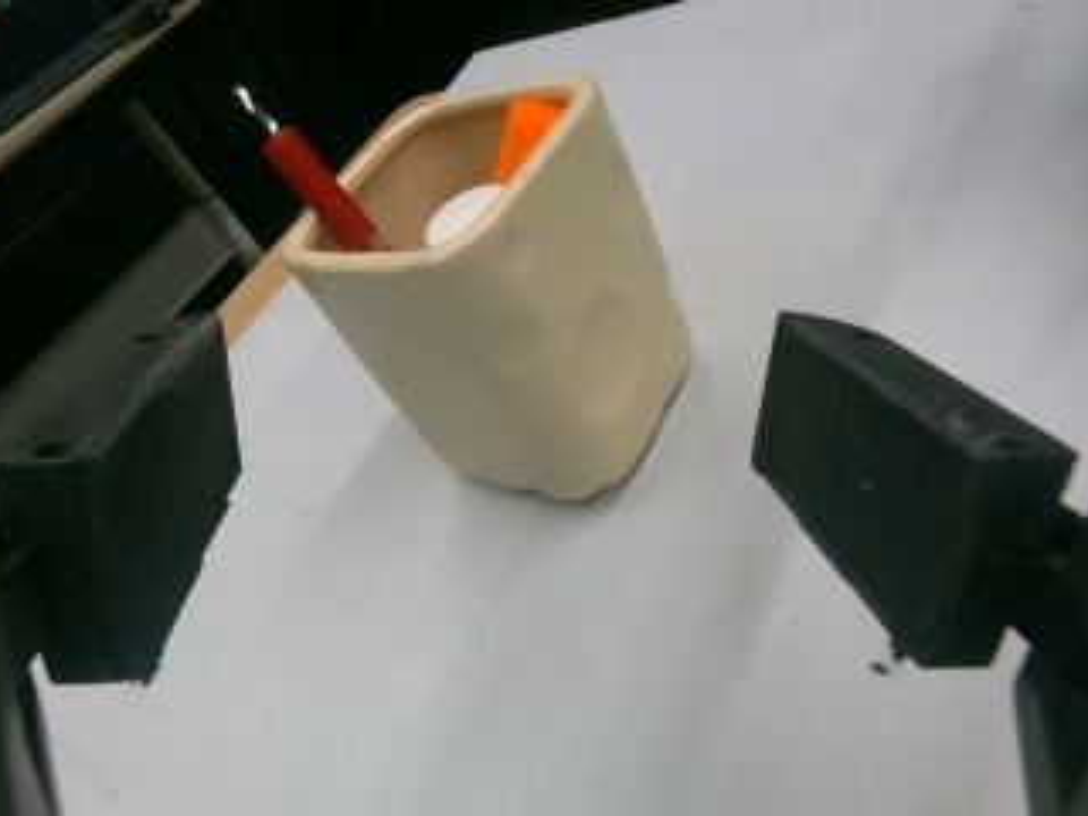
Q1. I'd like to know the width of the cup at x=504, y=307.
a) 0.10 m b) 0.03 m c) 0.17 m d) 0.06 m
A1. a)

